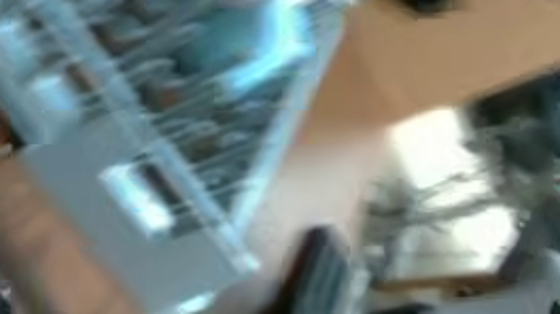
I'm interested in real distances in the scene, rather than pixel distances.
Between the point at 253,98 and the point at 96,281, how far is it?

24.6 cm

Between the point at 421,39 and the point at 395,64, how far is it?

5.6 cm

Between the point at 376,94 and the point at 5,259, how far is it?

66.8 cm

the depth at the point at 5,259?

42.4 cm

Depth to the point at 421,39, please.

96.4 cm

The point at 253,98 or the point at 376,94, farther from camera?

the point at 376,94

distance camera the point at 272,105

67.4 cm

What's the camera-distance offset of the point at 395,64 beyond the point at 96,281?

51.8 cm

